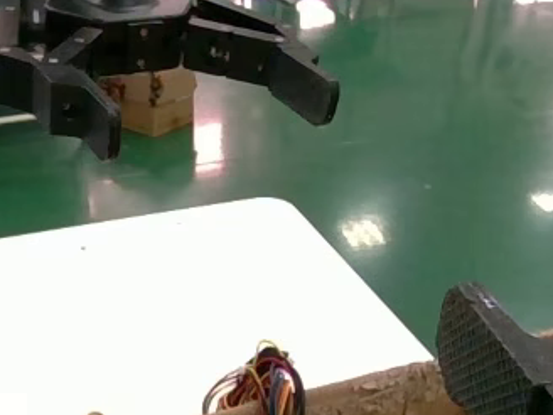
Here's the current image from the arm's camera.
1. Give a pixel on the white table, and its distance along the optical axis in meters.
142,299, 0.9m
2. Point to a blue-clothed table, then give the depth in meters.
I don't see any blue-clothed table in this image.
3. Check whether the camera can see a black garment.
no
